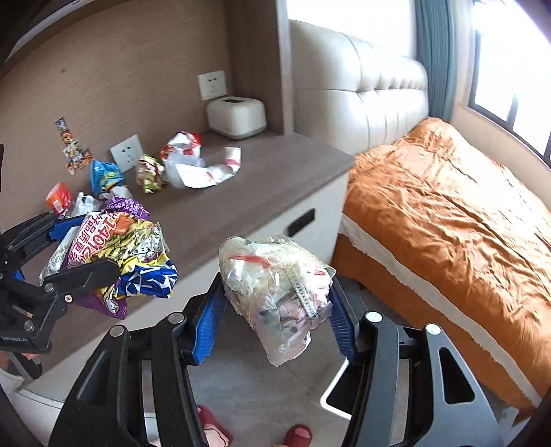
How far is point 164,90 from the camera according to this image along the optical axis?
0.43 metres

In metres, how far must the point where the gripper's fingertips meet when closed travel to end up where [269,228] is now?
0.23

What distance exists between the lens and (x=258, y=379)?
75.4 centimetres

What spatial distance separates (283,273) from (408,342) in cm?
6.1

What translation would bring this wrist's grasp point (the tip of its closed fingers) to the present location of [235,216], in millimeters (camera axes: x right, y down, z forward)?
(-61, -50, 186)

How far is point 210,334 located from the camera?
8.3 centimetres

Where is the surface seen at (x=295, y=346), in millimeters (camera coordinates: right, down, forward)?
(9, 54, 83)

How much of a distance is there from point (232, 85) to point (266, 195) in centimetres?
45.6

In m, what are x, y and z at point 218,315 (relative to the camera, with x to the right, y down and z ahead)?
(-0.028, 0.045, 0.097)

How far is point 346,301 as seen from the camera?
85mm

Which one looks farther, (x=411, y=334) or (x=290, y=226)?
(x=290, y=226)

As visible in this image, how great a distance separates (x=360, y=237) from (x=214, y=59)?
0.78m

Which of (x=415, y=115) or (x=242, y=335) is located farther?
(x=415, y=115)

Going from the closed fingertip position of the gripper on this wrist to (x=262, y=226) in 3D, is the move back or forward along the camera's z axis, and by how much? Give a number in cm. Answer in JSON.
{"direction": "forward", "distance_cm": 18.3}

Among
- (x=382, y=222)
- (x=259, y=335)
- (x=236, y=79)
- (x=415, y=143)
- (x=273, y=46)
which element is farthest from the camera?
(x=415, y=143)

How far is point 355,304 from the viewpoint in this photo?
0.275ft

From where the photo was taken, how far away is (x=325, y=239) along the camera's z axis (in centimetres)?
57.7

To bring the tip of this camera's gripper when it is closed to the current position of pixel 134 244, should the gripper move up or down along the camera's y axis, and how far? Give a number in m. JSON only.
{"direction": "up", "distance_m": 0.024}

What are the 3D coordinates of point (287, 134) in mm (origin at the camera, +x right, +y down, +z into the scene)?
(34, -241, 522)

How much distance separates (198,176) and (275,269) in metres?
0.32

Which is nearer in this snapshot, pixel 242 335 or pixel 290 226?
pixel 290 226

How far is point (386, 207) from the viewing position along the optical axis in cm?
68.8

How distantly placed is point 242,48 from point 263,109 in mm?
203

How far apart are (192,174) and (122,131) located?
0.32m

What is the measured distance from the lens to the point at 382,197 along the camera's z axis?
720mm

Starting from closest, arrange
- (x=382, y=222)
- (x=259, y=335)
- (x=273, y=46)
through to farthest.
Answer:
(x=259, y=335), (x=273, y=46), (x=382, y=222)

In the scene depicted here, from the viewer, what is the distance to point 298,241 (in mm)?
464
